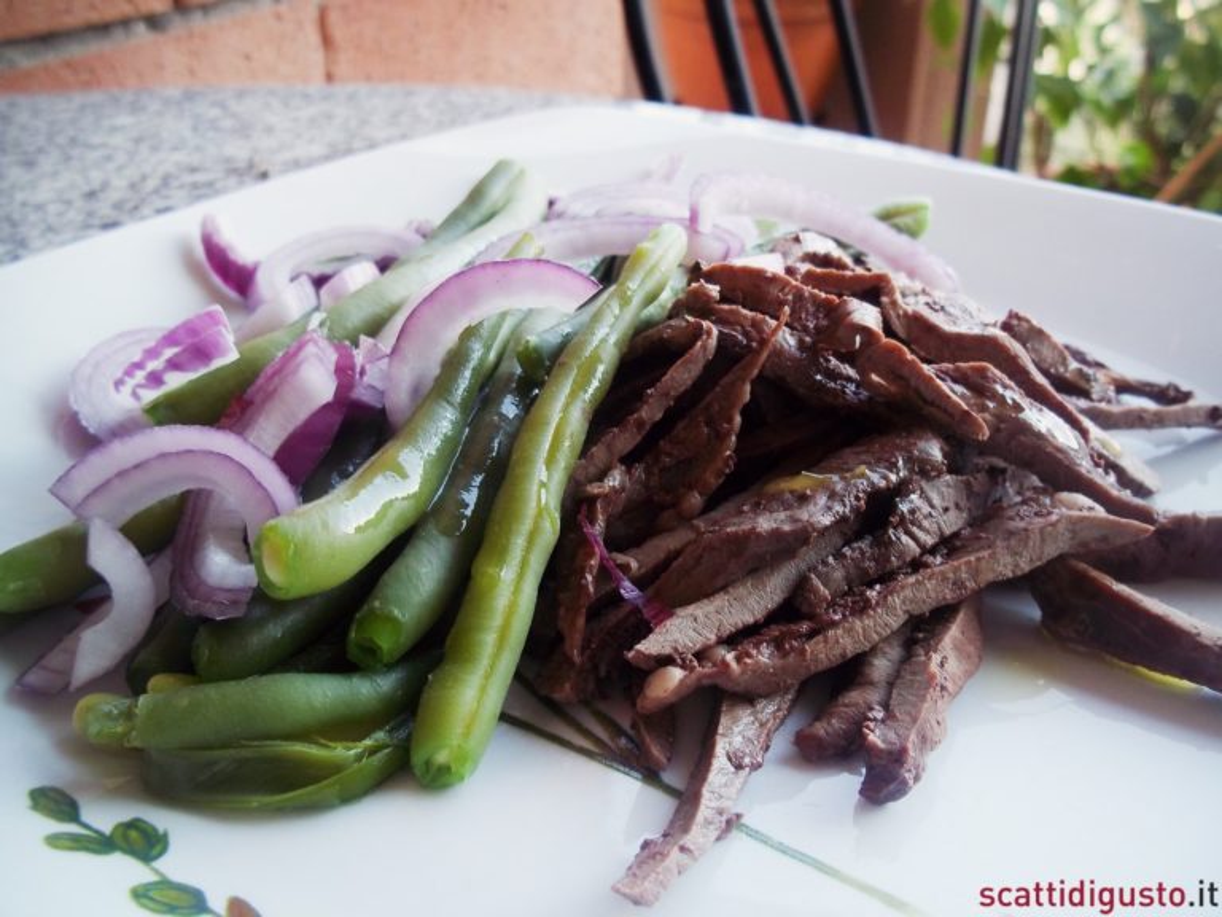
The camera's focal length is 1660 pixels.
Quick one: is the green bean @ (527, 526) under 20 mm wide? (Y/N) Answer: Y.
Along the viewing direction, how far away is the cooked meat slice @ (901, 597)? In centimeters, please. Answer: Around 21.6 cm.
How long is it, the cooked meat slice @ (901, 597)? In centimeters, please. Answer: Around 6.8 cm.
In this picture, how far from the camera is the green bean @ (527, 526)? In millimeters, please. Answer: Around 211 mm.
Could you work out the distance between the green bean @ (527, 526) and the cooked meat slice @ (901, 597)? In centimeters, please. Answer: Around 4.9 cm.
